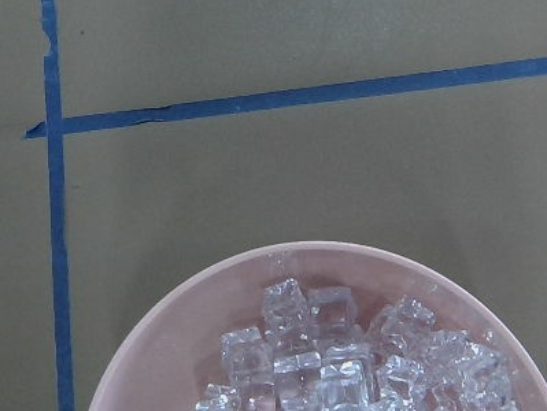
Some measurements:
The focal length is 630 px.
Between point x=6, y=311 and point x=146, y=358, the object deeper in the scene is point x=6, y=311.
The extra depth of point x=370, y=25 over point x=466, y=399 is 8.0 centimetres.
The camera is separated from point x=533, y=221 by 35.3 centimetres.
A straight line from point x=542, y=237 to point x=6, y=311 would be 31.4 centimetres long.
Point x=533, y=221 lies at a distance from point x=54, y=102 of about 29.3 centimetres.
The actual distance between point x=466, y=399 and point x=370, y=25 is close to 21.4 centimetres.
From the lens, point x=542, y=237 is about 35.2 centimetres away.
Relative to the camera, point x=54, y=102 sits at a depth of 39.1 centimetres.
